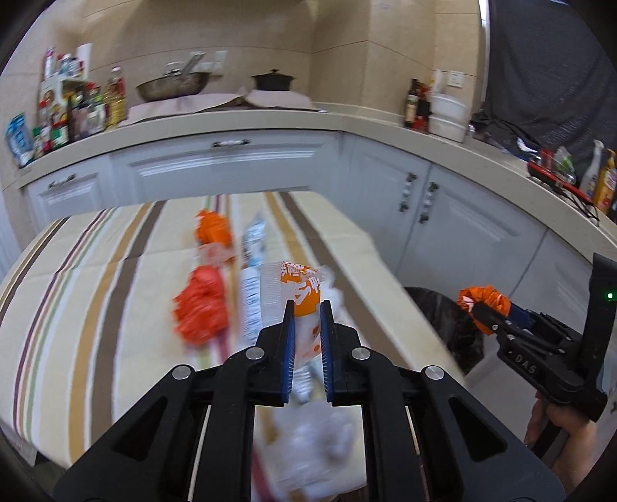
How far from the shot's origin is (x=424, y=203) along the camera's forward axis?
0.557 meters

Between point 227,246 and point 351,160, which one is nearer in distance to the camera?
point 227,246

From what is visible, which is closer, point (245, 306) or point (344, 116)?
point (245, 306)

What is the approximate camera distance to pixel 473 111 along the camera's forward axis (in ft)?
2.562

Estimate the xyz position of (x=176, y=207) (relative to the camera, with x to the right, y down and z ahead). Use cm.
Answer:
(-27.7, -8.7, 43.6)

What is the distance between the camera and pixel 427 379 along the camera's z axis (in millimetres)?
63

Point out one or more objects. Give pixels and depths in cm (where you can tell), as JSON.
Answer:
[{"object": "orange-and-white snack wrapper", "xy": [306, 297], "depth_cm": 12.3}, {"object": "bin", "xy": [447, 320], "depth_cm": 51.8}, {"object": "striped tablecloth", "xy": [96, 270]}, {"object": "orange bag", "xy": [481, 295], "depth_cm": 18.7}]

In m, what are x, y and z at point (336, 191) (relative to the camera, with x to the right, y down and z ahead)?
(0.109, -0.235, 0.940)

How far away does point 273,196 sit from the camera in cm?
51.1

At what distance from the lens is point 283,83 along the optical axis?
833 mm

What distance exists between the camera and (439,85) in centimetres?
80.8

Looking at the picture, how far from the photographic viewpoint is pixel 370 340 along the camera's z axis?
0.226 meters

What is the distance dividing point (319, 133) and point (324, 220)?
49.4cm

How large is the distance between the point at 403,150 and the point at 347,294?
0.511 m

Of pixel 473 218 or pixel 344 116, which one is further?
pixel 344 116

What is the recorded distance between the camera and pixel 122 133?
1.499ft

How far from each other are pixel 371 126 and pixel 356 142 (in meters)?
0.113

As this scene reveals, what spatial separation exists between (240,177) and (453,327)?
768mm
